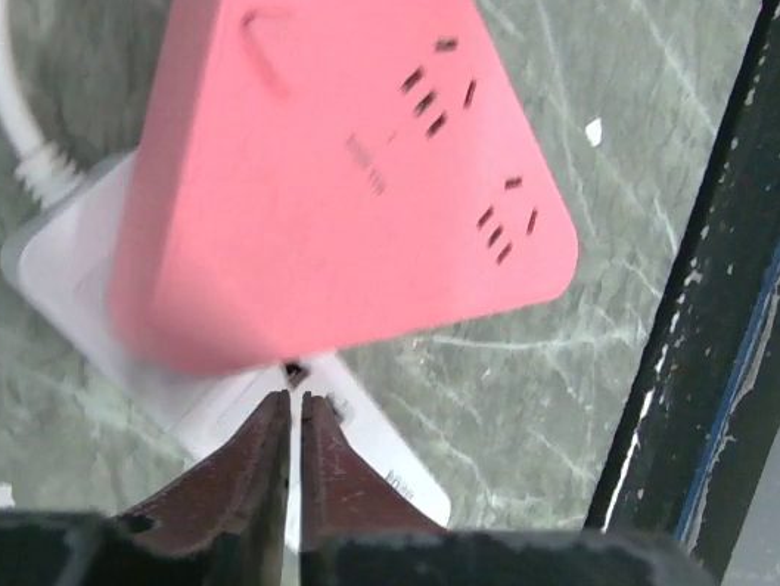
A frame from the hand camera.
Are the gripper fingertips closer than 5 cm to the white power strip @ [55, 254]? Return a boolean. False
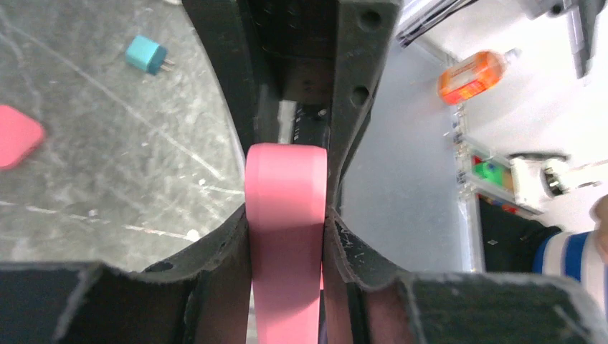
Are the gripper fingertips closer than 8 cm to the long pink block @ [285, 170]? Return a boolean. True
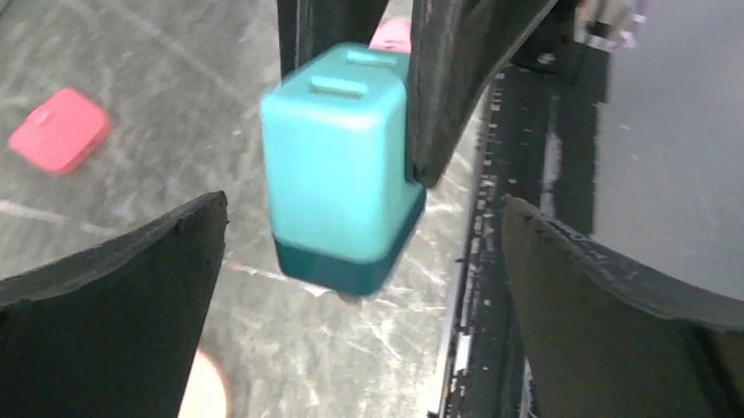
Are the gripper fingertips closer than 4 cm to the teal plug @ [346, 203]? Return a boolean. False
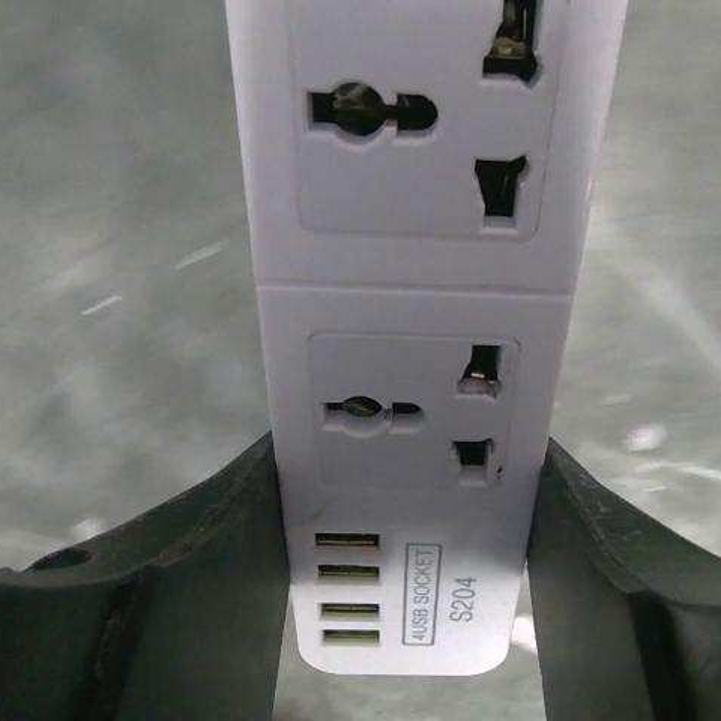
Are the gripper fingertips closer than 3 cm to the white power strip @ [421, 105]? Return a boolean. False
